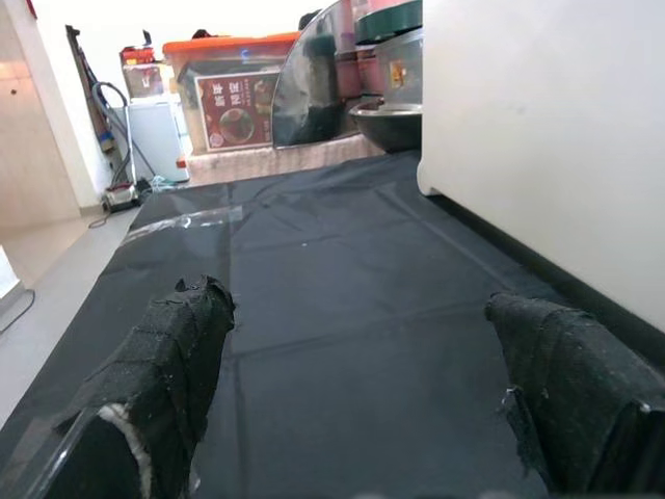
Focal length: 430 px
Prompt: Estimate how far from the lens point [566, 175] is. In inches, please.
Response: 11

